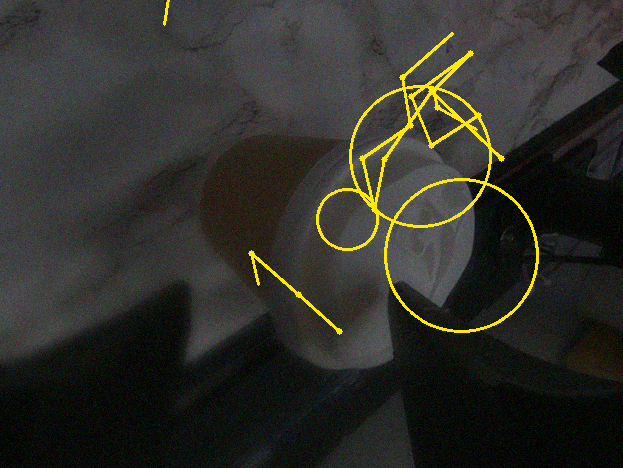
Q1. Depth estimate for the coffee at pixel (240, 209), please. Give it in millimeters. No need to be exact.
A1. 169 millimetres

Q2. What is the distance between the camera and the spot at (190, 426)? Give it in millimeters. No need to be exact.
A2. 253 millimetres

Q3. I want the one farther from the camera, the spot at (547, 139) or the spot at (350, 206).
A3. the spot at (547, 139)

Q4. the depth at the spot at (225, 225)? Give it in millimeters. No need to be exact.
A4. 180 millimetres

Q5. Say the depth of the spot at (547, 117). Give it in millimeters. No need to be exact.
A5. 420 millimetres

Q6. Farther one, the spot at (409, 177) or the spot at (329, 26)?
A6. the spot at (329, 26)

